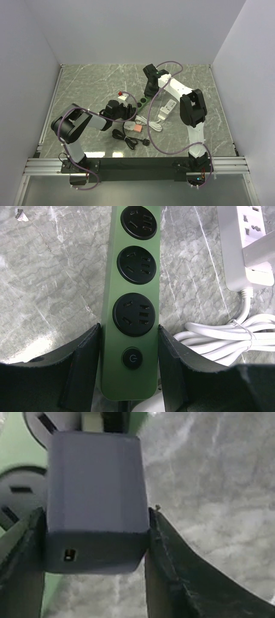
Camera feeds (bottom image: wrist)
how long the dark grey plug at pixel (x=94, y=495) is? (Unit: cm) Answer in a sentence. A ruler laid along the dark grey plug at pixel (x=94, y=495) would read about 4.1 cm.
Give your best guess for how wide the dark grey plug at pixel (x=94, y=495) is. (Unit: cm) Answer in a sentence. Measured across, the dark grey plug at pixel (x=94, y=495) comes to 2.8 cm.
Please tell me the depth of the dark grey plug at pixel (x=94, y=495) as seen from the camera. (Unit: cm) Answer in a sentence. The distance from the camera to the dark grey plug at pixel (x=94, y=495) comes out to 13.2 cm.
